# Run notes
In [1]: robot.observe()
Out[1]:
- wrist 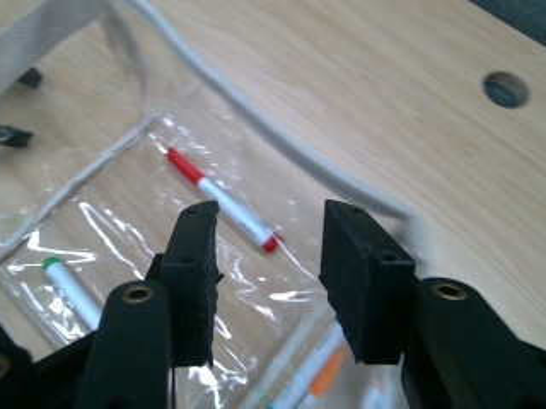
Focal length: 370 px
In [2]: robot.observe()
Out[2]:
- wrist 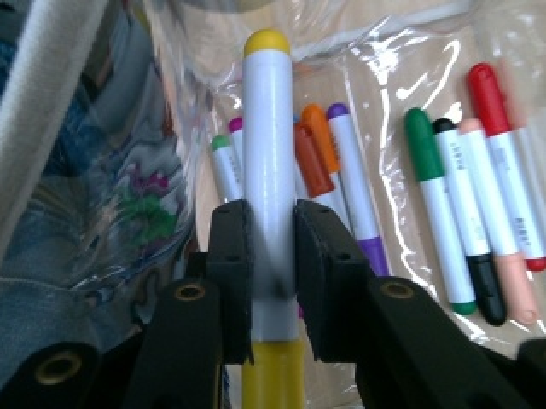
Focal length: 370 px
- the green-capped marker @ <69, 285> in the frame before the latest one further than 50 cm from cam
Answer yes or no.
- no
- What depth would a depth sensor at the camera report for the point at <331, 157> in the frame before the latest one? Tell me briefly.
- Somewhere near 37.1 cm.
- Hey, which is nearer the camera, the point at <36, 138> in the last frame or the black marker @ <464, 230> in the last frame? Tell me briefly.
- Should be the point at <36, 138> in the last frame.
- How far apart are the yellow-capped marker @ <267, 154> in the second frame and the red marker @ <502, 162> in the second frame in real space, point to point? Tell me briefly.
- About 20.0 cm.
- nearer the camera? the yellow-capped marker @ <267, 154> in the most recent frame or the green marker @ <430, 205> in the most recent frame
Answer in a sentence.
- The yellow-capped marker sits closer.
